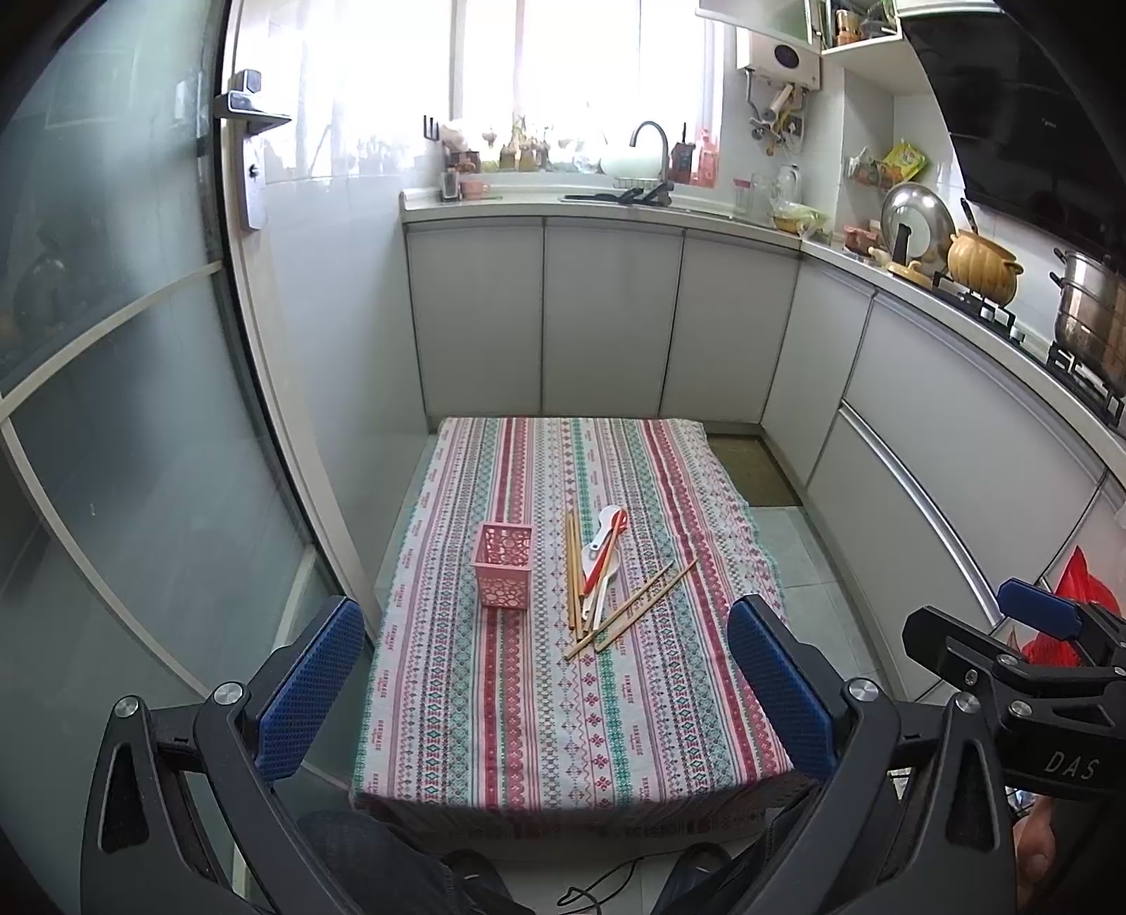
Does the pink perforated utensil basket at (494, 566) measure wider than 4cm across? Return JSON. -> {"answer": true}
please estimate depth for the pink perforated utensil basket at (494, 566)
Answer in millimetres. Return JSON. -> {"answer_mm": 535}
